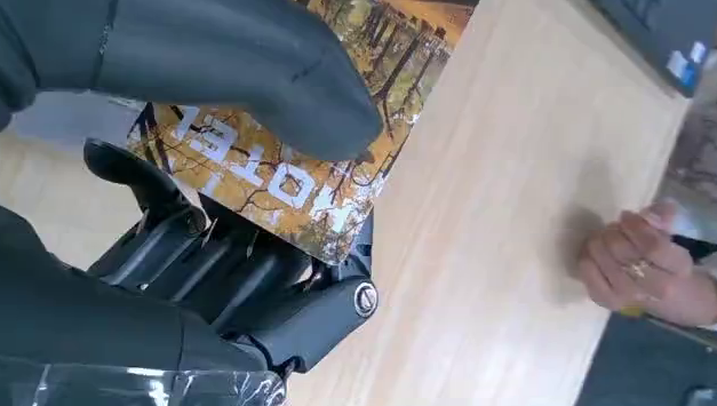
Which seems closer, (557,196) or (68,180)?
(68,180)

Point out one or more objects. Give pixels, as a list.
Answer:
- card (401,57)

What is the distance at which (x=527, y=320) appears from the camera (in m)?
0.42

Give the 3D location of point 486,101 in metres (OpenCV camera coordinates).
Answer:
(0.086, -0.069, 0.338)

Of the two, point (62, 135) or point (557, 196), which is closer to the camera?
point (62, 135)

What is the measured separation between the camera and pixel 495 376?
413 millimetres

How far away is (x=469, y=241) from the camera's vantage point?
360 mm

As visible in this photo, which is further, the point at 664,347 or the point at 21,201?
the point at 664,347

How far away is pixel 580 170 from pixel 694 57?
0.15 metres

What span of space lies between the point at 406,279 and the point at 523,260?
123mm

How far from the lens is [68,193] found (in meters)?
0.20

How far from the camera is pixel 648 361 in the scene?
2.56m

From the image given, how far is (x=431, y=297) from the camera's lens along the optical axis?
1.148ft

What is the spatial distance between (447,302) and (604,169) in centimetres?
19.8

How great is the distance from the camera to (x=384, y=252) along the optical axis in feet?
1.03

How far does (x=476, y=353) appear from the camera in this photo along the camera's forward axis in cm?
39.3

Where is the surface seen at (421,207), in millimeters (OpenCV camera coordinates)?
(41, 3, 325)

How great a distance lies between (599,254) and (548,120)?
12.1 cm
